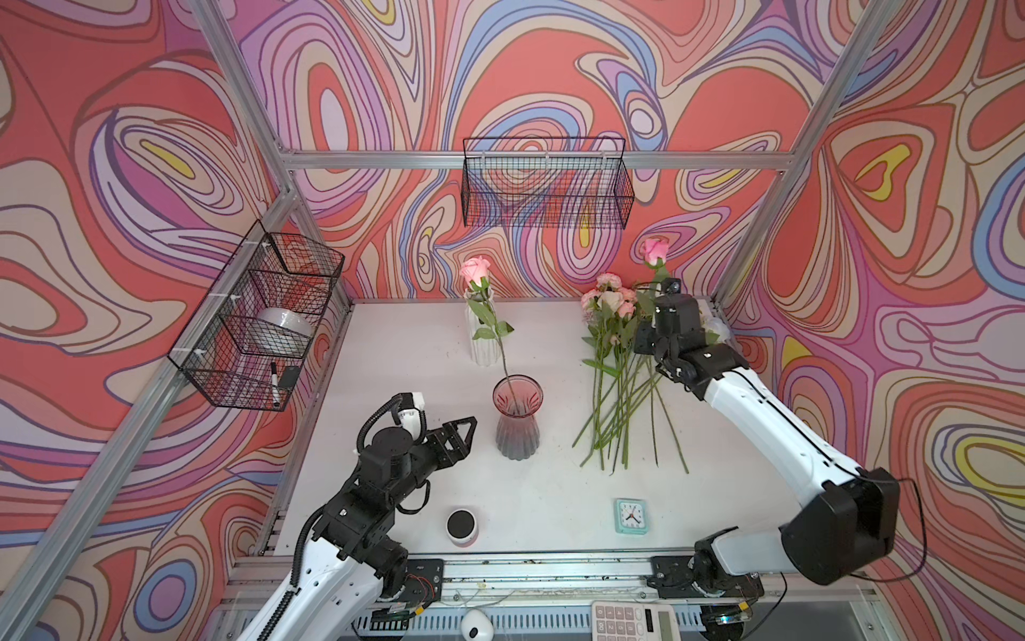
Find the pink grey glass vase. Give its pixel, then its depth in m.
(517, 398), 0.820 m
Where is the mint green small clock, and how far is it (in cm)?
(631, 514), 80.9 cm
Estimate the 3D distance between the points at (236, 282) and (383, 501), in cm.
50.7
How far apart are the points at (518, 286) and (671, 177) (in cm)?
52.7
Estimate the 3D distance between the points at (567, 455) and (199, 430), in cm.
72.3
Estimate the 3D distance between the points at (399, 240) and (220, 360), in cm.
56.1
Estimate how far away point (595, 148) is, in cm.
94.2
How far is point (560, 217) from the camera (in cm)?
108.2
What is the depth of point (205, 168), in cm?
71.4
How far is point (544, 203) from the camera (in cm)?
104.8
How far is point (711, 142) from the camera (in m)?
0.933
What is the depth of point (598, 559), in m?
0.780
